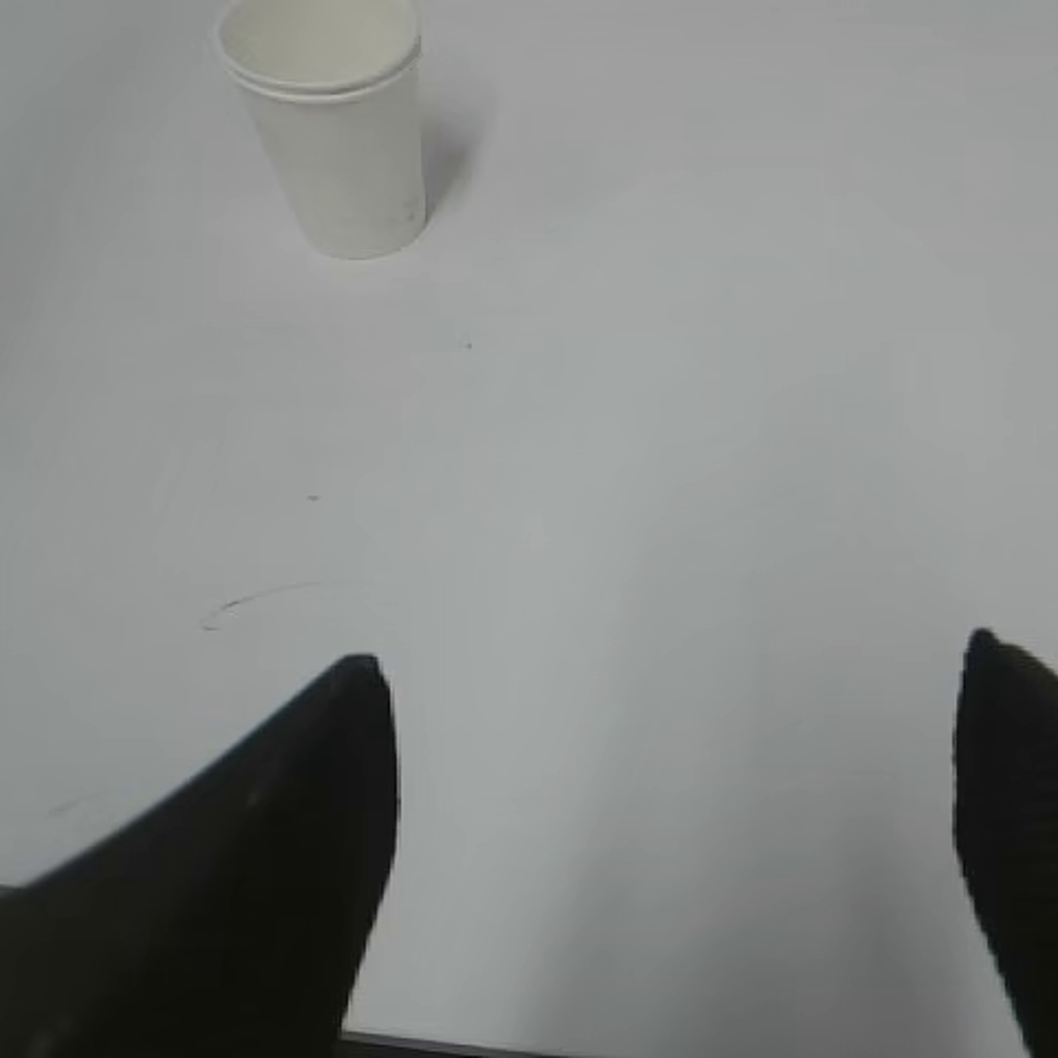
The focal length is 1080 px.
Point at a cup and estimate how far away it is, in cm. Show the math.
Pixel: (331, 122)
Endpoints: (259, 130), (420, 125)
Apparent size = √((420 - 259)² + (130 - 125)²) = 161 px
True size ≈ 6.0 cm
Distance = focal length · true size / apparent size = 1080 · 6.0 / 161 = 40.2 cm
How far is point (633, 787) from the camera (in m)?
0.326
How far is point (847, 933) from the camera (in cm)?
30.4
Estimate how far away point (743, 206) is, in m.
0.492
